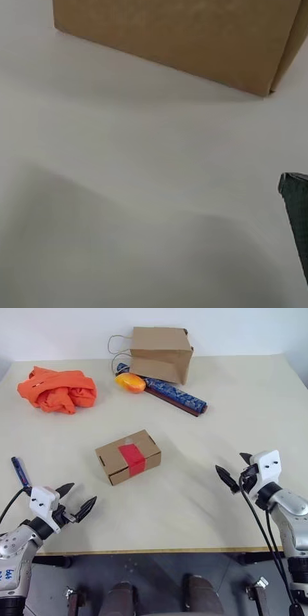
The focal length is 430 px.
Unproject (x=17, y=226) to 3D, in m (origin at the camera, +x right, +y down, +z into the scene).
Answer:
(-0.035, 0.019, 0.107)

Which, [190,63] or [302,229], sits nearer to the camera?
[302,229]

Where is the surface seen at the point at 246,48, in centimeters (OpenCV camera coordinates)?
(3.1, -3.6, 14.8)

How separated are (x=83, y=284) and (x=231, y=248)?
37 mm

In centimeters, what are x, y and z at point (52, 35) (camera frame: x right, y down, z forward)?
(-4.3, -5.0, 17.7)

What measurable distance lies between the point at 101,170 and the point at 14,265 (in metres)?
0.038

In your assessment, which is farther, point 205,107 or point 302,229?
point 205,107

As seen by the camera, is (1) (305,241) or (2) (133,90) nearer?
(1) (305,241)

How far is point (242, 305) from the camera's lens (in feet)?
0.318

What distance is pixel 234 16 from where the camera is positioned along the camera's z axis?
14.2 cm

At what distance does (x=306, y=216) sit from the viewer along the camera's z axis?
0.093 metres

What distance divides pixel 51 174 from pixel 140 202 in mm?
27

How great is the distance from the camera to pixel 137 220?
0.112m

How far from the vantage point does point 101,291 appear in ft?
0.321

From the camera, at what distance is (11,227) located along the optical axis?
106mm

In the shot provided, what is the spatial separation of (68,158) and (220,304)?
0.059 metres

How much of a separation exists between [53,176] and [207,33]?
0.074 metres

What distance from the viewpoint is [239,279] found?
101 millimetres

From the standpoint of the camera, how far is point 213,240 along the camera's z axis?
10.9cm

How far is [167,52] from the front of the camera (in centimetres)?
16.3

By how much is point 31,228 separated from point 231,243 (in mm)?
50
